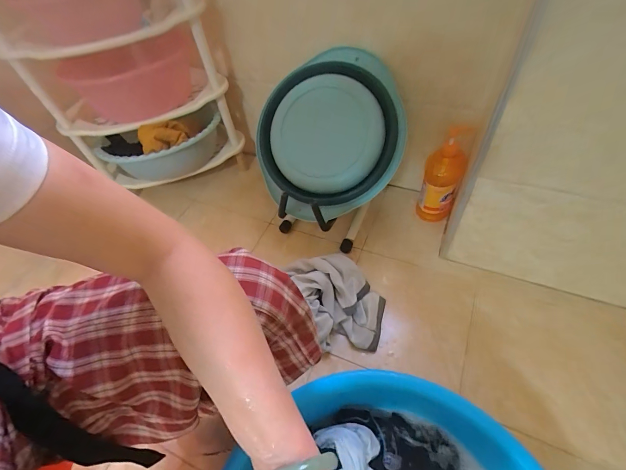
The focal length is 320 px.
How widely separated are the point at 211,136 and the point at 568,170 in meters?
0.86

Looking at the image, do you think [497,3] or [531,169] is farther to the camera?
[497,3]

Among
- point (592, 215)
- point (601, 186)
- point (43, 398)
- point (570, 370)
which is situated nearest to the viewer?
point (43, 398)

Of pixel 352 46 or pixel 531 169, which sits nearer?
pixel 531 169

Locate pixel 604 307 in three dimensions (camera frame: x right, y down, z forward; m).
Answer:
(0.674, 0.168, 0.728)

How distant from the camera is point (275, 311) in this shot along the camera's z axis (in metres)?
0.34

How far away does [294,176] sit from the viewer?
2.613 ft

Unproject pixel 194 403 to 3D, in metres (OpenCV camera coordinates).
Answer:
(-0.127, 0.181, 0.339)

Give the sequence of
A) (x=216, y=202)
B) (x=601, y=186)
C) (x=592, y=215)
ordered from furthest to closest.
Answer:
(x=216, y=202), (x=592, y=215), (x=601, y=186)

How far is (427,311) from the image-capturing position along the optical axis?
0.75 m

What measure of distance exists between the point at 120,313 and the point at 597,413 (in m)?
0.84

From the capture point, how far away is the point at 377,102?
0.72 metres

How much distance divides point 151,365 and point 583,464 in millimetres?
729

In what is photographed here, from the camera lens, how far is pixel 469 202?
0.68m

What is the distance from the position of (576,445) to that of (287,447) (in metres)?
0.63

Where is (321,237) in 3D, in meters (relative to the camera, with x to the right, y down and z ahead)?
(0.025, 0.008, 0.939)

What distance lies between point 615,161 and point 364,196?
44.0cm

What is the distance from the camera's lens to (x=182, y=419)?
35.3cm

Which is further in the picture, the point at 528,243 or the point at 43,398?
the point at 528,243

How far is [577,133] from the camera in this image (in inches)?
20.01

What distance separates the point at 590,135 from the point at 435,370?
1.681 ft

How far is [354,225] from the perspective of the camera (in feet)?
2.98

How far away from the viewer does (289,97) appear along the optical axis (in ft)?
2.56
